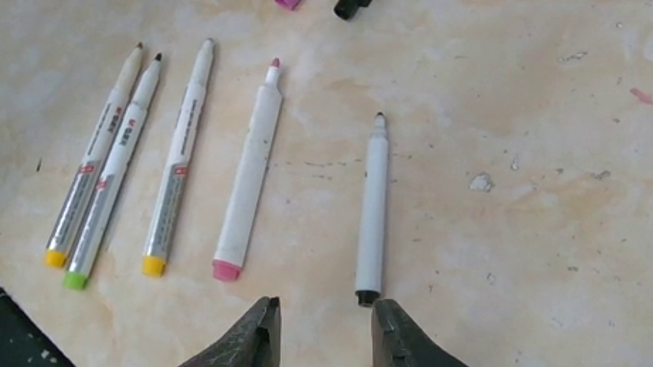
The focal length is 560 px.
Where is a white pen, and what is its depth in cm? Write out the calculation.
Pixel: (132, 125)
Endpoints: (71, 288), (154, 59)
Span in the image = sqrt((154 - 71)**2 + (288 - 59)**2) = 244 px
Real span ~ 12.8 cm
Distance = focal length * real span / span in the image = 560 * 12.8 / 244 = 29.4 cm
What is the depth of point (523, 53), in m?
0.231
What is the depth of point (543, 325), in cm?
19.4
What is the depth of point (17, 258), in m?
0.294
